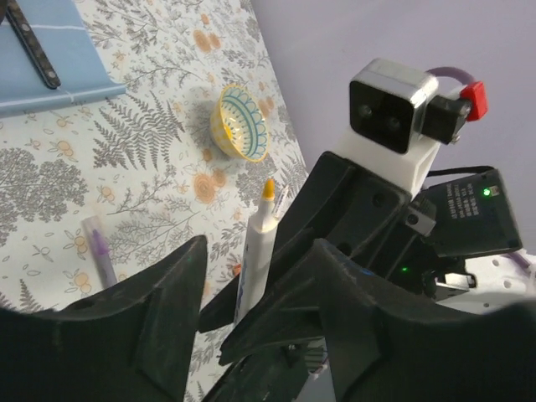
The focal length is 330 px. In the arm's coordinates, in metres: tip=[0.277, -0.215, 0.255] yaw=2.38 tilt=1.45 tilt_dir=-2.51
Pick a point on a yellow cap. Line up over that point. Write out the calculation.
Yellow cap: pixel (269, 193)
Going straight down, the gripper lands at: (33, 300)
Offset right in the image ≈ -0.016 m (measured in the arm's xy plane; from this camera angle, the point appears right of the landing spot)
Offset up in the image ≈ 0.014 m
Image right, in the arm's axes = (cos(yaw), sin(yaw)) = (cos(2.38), sin(2.38)) = (-0.724, 0.690)
Image up, in the arm's axes = (-sin(yaw), cos(yaw)) = (-0.690, -0.724)
Move = offset right × image right + offset up × image up = -0.016 × (-0.724, 0.690) + 0.014 × (-0.690, -0.724) = (0.002, -0.021) m
Goal = tip + move = (0.277, -0.215) + (0.002, -0.021) = (0.279, -0.236) m
Length of the move = √(0.002² + (-0.021)²) = 0.021 m
Lined up to begin with (within 0.02 m)? 0.021 ≥ 0.02, so no
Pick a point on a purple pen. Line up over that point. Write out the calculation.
Purple pen: pixel (97, 242)
Going straight down, the gripper lands at: (33, 300)
Offset right in the image ≈ 0.036 m
Offset up in the image ≈ 0.061 m
Image right, in the arm's axes = (cos(yaw), sin(yaw)) = (cos(2.38), sin(2.38)) = (-0.724, 0.690)
Image up, in the arm's axes = (-sin(yaw), cos(yaw)) = (-0.690, -0.724)
Move = offset right × image right + offset up × image up = 0.036 × (-0.724, 0.690) + 0.061 × (-0.690, -0.724) = (-0.068, -0.019) m
Goal = tip + move = (0.277, -0.215) + (-0.068, -0.019) = (0.209, -0.234) m
Length of the move = √((-0.068)² + (-0.019)²) = 0.071 m
Lined up to begin with (within 0.02 m)? 0.071 ≥ 0.02, so no
